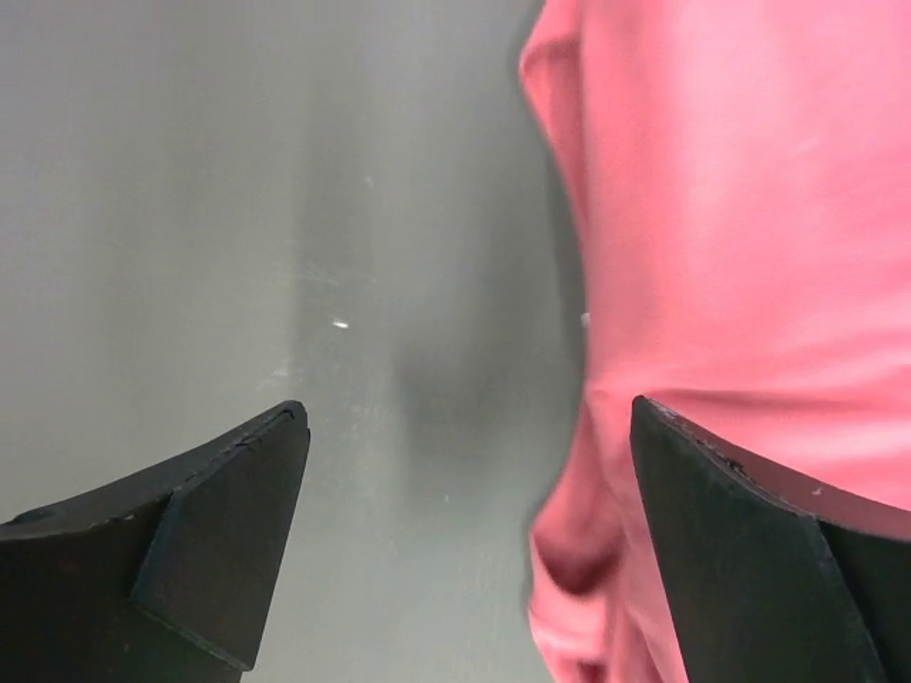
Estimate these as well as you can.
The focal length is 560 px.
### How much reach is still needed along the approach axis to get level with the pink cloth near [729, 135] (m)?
0.077 m

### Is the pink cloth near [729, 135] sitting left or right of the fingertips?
right

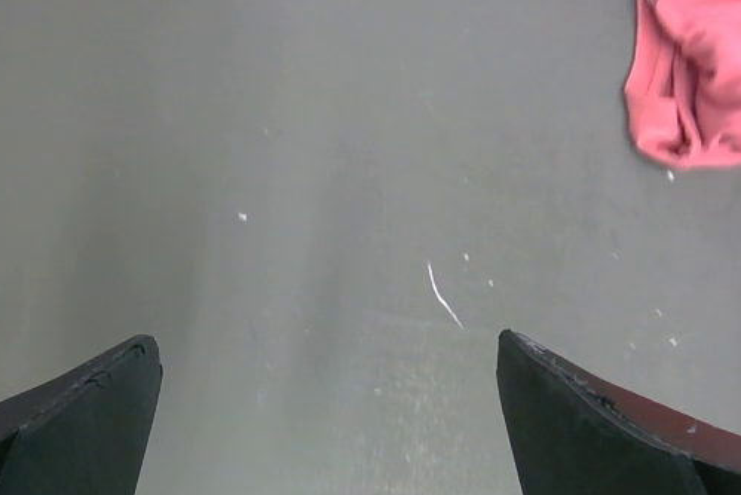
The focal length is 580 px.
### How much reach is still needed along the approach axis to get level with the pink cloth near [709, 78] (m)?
0.239 m

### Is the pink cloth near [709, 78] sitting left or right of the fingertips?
right

